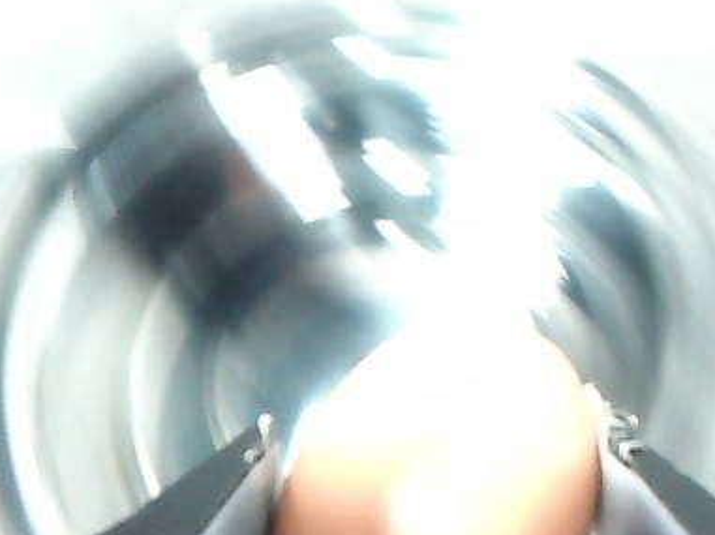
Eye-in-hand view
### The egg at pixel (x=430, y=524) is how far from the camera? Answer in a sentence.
The distance from the camera to the egg at pixel (x=430, y=524) is 104 mm.

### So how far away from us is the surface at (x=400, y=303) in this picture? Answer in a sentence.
The camera sees the surface at (x=400, y=303) at a depth of 343 mm.

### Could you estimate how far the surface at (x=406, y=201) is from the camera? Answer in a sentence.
The range from the camera to the surface at (x=406, y=201) is 346 mm.

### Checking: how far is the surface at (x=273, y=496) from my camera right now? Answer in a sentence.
From the lens, the surface at (x=273, y=496) is about 125 mm away.

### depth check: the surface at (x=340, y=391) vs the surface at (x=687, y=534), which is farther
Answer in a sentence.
Seen from the camera, of the surface at (x=340, y=391) and the surface at (x=687, y=534) the further one is the surface at (x=340, y=391).

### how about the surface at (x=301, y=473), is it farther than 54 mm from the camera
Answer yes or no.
Yes

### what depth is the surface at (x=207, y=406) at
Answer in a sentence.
From where the picture was taken, the surface at (x=207, y=406) is about 335 mm away.

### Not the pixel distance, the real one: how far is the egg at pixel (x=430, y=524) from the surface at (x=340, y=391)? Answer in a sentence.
The actual distance between the egg at pixel (x=430, y=524) and the surface at (x=340, y=391) is close to 30 mm.

